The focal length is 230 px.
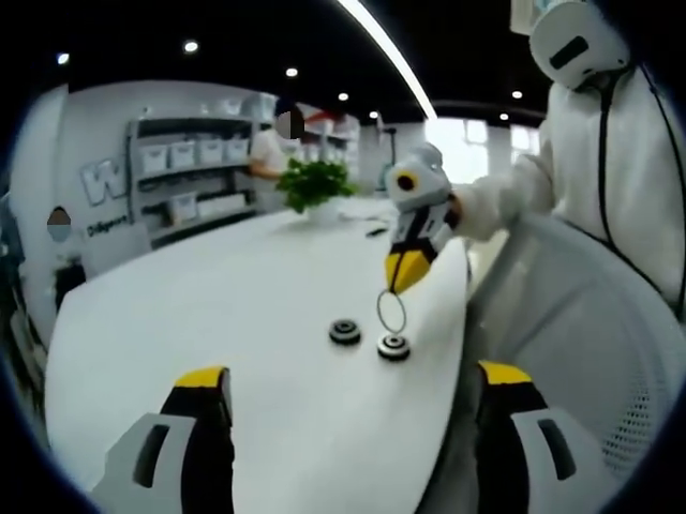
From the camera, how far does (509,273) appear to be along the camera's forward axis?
0.288 metres

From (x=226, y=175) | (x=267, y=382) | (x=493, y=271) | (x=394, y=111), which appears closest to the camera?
(x=267, y=382)

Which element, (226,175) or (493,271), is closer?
(493,271)

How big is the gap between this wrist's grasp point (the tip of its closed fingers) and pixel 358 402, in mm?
125

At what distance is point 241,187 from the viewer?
277.5 centimetres

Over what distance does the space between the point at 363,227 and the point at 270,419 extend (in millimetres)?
815

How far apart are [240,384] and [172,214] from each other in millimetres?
2383

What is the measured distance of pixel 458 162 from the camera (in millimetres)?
4270

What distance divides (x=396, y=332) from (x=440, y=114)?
5.554m

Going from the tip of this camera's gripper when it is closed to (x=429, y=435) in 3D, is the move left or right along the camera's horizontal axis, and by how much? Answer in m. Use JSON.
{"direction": "right", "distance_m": 0.072}

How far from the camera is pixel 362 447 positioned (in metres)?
0.154

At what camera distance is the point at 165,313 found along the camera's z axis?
34.4 cm

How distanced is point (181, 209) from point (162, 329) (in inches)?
85.88

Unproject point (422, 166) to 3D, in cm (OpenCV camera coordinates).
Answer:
(8.9, -11.5, 24.8)

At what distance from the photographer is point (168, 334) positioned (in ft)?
0.940

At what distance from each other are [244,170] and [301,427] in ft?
10.609

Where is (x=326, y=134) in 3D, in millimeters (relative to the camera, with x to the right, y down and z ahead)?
(-368, -2115, 3356)

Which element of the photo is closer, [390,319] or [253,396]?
[253,396]

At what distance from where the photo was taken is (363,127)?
474.4cm

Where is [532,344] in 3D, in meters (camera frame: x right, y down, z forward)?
(0.174, 0.078, 0.154)

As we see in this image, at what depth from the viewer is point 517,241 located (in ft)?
0.953

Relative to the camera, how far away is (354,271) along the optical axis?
0.522 m

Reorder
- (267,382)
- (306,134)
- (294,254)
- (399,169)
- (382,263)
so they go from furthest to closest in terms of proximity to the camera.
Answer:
(306,134) > (294,254) > (382,263) > (399,169) > (267,382)

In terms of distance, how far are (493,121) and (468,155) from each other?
1.105 m

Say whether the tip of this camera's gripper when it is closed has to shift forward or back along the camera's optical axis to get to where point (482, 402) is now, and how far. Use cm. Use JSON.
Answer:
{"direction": "back", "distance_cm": 4.5}

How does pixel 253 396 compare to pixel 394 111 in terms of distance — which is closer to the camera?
pixel 253 396

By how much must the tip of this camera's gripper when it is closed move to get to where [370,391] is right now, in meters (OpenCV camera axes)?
(0.020, 0.081, 0.103)
